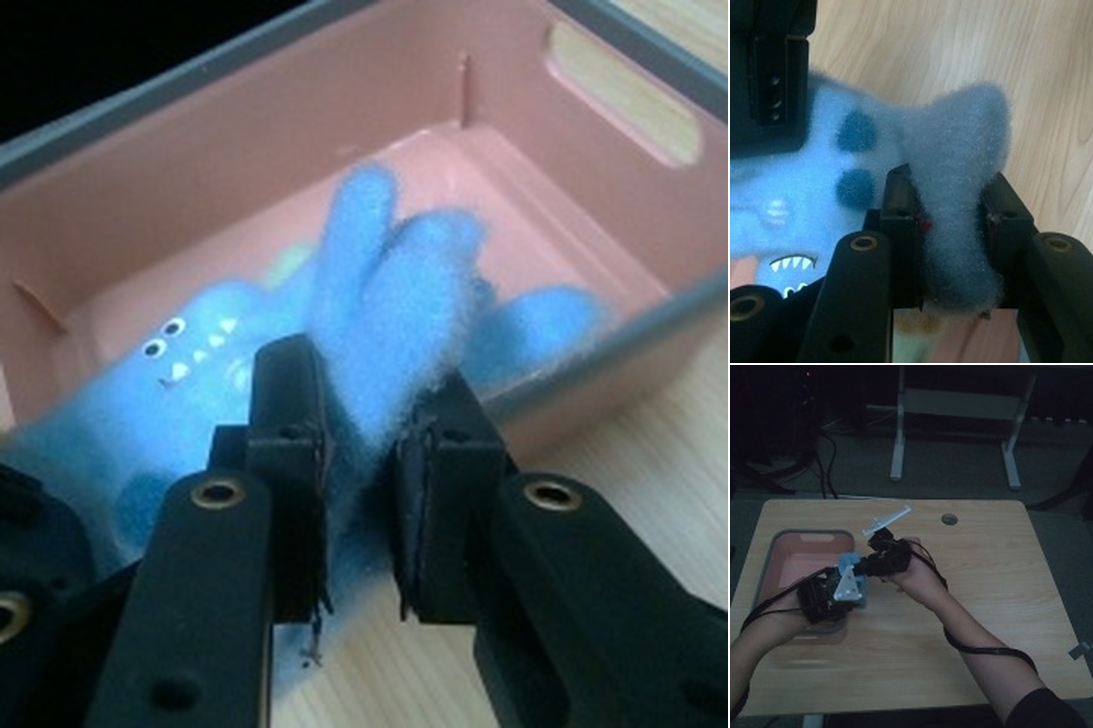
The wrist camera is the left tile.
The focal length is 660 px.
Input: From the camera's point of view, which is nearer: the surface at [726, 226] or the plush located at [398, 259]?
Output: plush located at [398, 259]
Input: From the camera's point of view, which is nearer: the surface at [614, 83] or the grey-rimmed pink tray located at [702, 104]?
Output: grey-rimmed pink tray located at [702, 104]
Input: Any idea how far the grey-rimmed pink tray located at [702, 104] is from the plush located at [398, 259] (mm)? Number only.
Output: 173
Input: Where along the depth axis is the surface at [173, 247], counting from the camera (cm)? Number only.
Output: 31.7
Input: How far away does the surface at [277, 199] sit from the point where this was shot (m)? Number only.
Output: 0.328
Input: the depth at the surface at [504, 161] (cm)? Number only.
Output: 32.5
